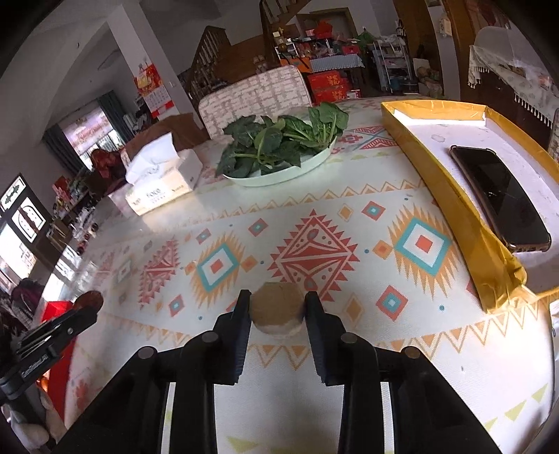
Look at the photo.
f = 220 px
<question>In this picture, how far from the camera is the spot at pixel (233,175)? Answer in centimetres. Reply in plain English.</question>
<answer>The estimated depth of the spot at pixel (233,175) from the camera is 26.6 cm.</answer>
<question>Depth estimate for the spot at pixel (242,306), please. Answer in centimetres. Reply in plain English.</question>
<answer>The distance between the lens and the spot at pixel (242,306) is 9.8 cm.</answer>
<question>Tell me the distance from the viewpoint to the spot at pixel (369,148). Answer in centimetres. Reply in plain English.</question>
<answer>By my estimate, the spot at pixel (369,148) is 24.3 cm from the camera.</answer>
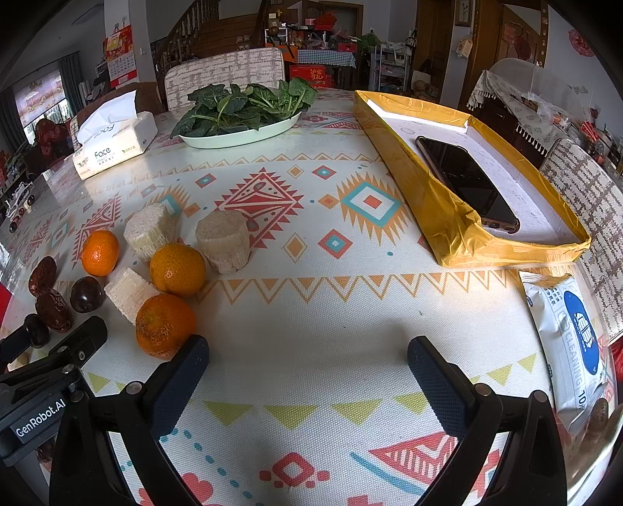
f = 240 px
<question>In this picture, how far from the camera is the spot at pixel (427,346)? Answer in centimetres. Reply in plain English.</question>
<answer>The estimated depth of the spot at pixel (427,346) from the camera is 9.2 cm.</answer>
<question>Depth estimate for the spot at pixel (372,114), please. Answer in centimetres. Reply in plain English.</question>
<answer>The distance between the lens and the spot at pixel (372,114) is 21.7 cm.</answer>
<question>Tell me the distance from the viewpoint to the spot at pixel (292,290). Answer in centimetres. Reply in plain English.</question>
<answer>By my estimate, the spot at pixel (292,290) is 13.2 cm from the camera.</answer>
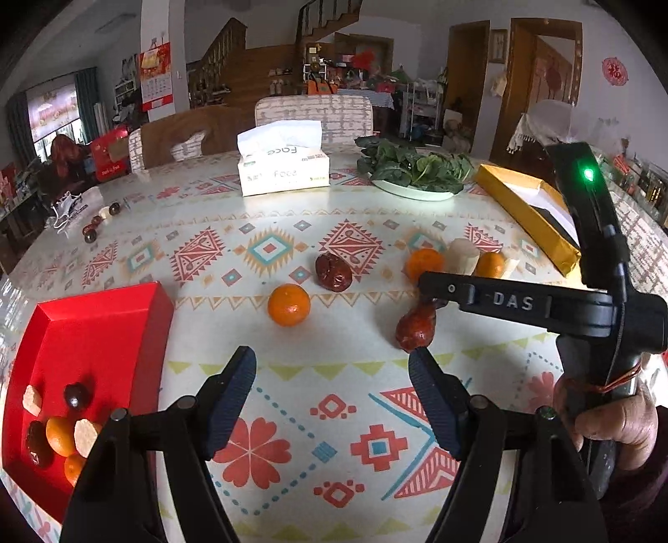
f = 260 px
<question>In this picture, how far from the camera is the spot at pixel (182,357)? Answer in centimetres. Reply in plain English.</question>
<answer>The estimated depth of the spot at pixel (182,357) from the camera is 17.7 cm.</answer>
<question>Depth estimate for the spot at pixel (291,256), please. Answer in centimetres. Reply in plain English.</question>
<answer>The distance between the lens and the spot at pixel (291,256) is 26.6 cm.</answer>
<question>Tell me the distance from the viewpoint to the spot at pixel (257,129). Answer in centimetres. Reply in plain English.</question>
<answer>By my estimate, the spot at pixel (257,129) is 33.0 cm from the camera.</answer>
